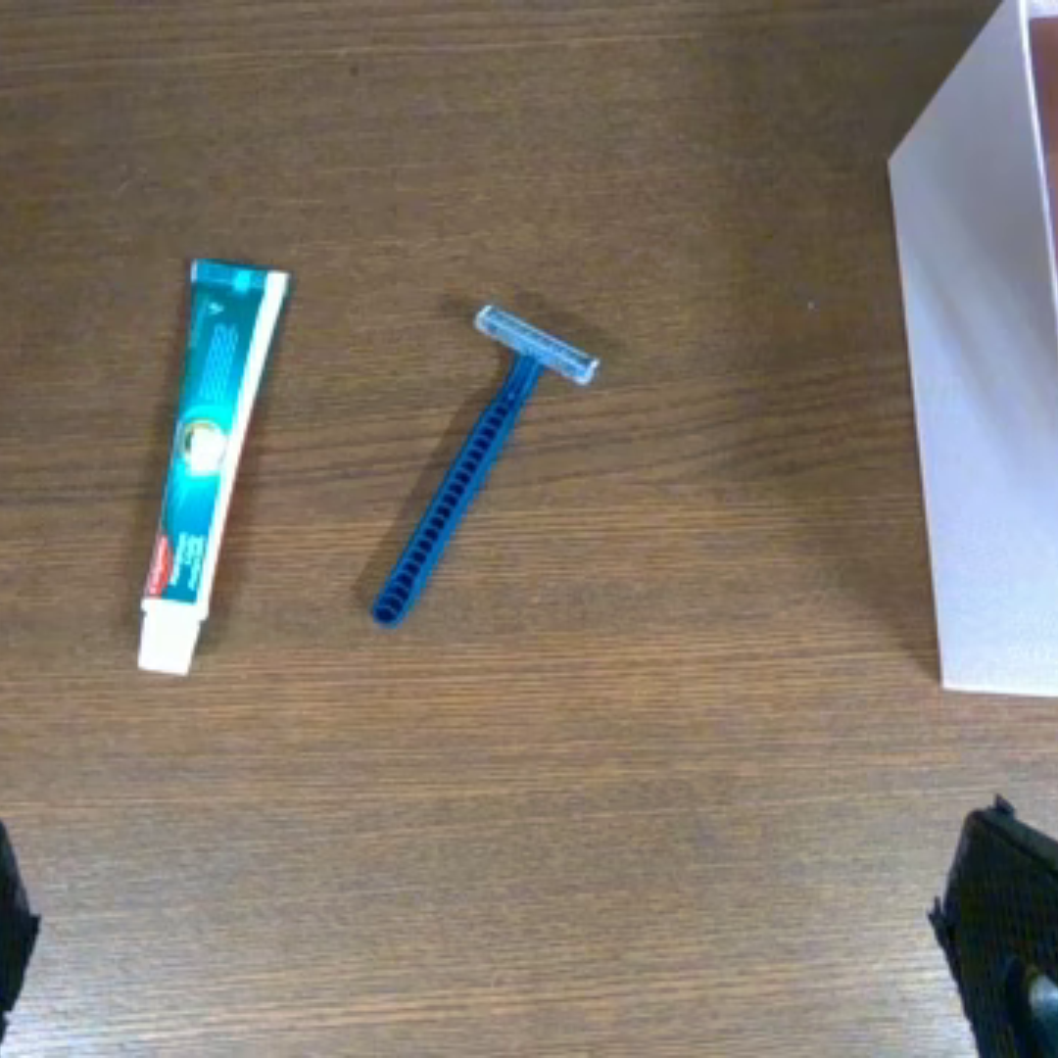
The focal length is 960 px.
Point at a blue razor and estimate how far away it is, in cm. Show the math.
Location: (539, 351)
Endpoints: (396, 625), (542, 333)
Span in pixels = √((542 - 396)² + (625 - 333)²) = 326 px
Physical span ≈ 11.0 cm
Depth = focal length · physical span / span in pixels = 960 · 11.0 / 326 = 32.4 cm
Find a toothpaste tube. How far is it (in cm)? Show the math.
Location: (239, 295)
Endpoints: (180, 675), (241, 265)
Span in pixels = √((241 - 180)² + (675 - 265)²) = 415 px
Physical span ≈ 14.6 cm
Depth = focal length · physical span / span in pixels = 960 · 14.6 / 415 = 33.8 cm
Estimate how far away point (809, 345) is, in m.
0.336
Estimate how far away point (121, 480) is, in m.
0.340
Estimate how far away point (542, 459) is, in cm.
33.4
